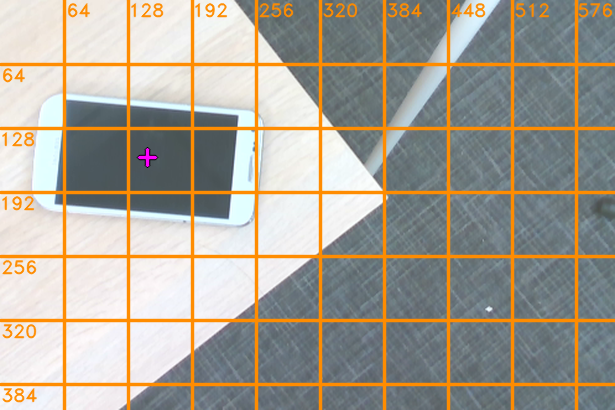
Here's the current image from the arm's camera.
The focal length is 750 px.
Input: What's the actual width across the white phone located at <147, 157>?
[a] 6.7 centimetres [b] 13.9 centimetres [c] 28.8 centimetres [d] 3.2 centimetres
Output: a
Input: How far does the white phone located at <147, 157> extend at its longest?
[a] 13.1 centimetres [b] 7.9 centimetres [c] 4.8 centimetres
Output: a
